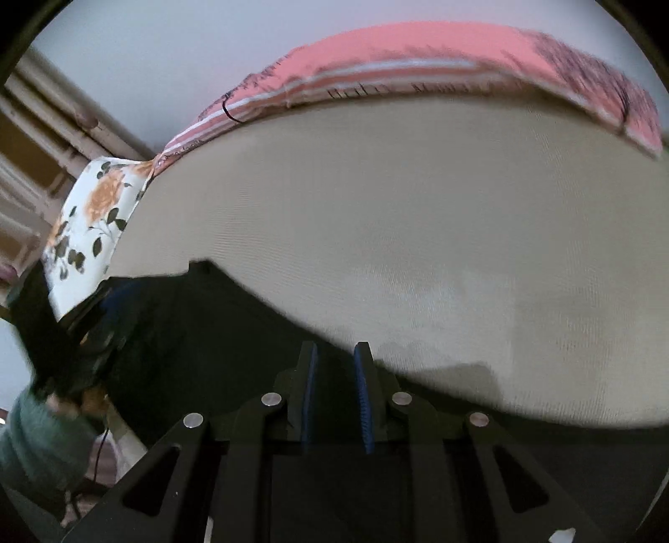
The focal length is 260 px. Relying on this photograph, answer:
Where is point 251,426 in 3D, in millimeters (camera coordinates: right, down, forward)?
(-25, 43, 67)

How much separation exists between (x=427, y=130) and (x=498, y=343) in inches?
8.19

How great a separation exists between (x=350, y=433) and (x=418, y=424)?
0.076 m

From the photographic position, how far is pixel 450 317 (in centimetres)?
14.3

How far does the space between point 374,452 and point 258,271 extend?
185mm

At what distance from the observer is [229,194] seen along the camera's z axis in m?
0.297

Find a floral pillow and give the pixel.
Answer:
(92, 217)

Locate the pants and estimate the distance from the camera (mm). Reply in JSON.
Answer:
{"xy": [201, 334], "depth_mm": 204}

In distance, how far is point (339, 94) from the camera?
0.274 m

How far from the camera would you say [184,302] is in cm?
23.2

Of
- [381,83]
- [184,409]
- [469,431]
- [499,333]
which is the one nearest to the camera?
[469,431]

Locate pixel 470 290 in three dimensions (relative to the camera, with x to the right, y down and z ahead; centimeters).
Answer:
(8.5, 0.4, 14.4)

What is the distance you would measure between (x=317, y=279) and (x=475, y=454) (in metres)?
0.157

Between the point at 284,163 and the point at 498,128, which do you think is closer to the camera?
the point at 498,128

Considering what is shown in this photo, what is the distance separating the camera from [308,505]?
0.167ft

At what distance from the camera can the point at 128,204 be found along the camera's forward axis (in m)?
0.516

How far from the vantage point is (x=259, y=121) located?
36.0 cm

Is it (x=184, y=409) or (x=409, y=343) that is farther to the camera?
(x=184, y=409)

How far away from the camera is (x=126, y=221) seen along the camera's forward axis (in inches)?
20.36
